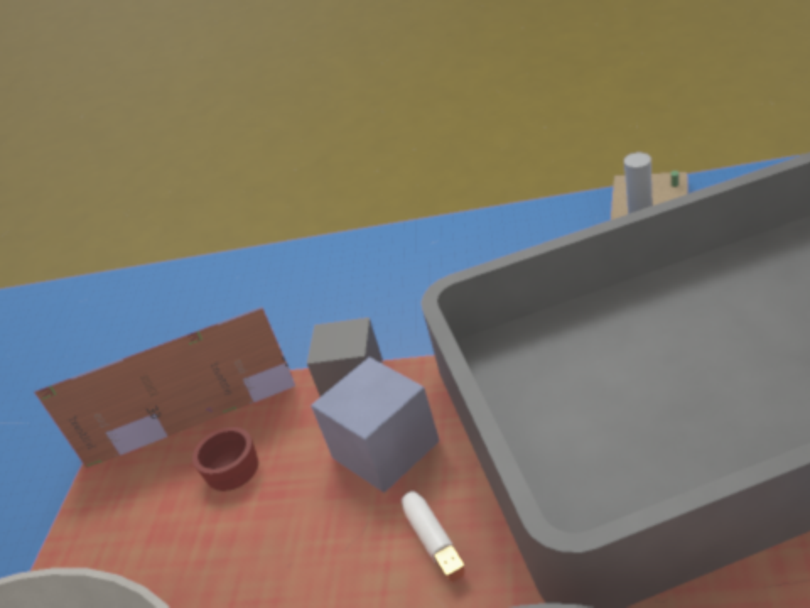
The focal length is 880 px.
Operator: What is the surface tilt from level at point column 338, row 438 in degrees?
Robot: 90 deg
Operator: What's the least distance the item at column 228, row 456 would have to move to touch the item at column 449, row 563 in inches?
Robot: 3 inches
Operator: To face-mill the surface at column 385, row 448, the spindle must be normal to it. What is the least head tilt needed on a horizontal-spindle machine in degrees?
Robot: 0 deg
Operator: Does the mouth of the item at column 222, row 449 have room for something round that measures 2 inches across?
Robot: No
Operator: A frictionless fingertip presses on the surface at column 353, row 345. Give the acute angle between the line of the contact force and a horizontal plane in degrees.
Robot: 90 deg
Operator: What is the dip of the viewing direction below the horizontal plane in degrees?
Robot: 38 deg
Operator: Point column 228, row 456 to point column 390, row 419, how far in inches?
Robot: 4 inches
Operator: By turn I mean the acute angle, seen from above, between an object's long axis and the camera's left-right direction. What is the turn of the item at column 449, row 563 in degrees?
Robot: 66 deg
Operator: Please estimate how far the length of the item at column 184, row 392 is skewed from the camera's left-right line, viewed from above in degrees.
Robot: 18 deg
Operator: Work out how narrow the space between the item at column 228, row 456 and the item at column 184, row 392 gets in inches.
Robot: 1 inch
